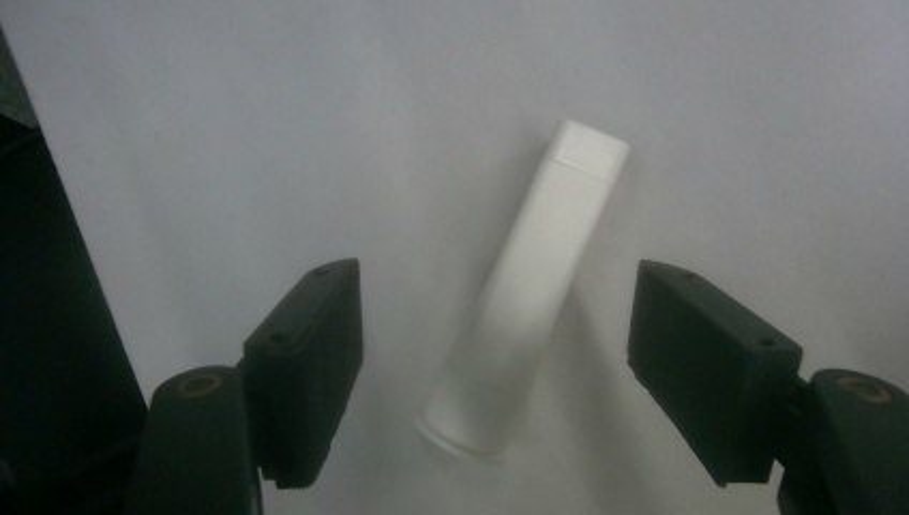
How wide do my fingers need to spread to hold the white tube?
It measures about 0.019 metres.
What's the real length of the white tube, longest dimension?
That's around 0.091 metres.
